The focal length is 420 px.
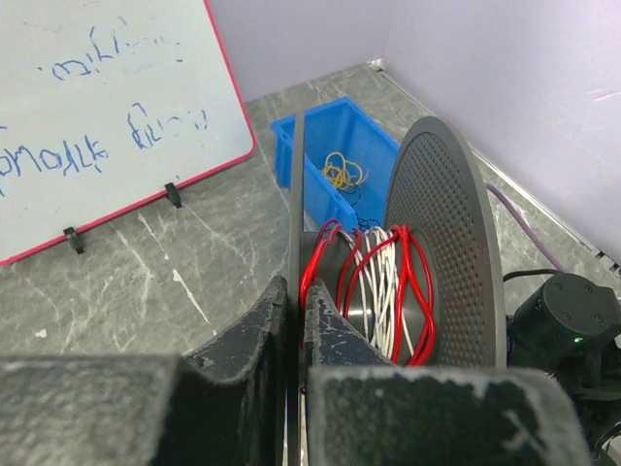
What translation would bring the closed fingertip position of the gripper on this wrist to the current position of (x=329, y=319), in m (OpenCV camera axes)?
(0.008, 0.003, -0.048)

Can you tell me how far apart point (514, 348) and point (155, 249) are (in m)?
0.490

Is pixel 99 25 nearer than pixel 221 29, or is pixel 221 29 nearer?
pixel 99 25

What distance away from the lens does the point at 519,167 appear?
0.826 metres

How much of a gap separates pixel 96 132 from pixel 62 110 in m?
0.047

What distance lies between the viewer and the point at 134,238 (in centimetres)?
63.2

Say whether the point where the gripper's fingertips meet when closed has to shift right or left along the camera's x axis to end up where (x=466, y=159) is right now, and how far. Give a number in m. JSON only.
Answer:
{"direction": "right", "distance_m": 0.062}

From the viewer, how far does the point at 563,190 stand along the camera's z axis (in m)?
0.775

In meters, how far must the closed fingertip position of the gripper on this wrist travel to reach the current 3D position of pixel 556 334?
0.296

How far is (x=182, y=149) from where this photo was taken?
2.132 ft

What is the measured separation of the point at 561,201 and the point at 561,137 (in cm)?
12.6

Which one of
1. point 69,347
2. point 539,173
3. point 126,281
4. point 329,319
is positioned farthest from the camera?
point 539,173

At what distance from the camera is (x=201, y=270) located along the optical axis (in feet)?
2.011

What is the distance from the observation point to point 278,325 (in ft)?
0.329

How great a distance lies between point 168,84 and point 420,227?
53.7 centimetres

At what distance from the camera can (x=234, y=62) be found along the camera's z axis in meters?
0.760

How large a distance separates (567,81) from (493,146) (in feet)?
0.635

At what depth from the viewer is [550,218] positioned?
0.754m

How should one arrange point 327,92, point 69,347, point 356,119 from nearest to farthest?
1. point 69,347
2. point 356,119
3. point 327,92

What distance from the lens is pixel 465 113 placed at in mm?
876

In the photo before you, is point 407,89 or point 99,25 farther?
point 407,89

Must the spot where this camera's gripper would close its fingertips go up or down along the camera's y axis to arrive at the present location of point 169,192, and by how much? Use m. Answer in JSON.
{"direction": "up", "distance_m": 0.080}

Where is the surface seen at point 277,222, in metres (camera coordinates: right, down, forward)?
(-0.052, -0.016, 0.678)

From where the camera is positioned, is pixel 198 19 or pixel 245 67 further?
pixel 245 67

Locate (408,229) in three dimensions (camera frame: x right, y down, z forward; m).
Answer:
(0.048, -0.002, 0.204)

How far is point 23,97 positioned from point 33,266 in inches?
8.92

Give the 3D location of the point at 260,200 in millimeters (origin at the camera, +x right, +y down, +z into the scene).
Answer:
(-83, -54, 700)
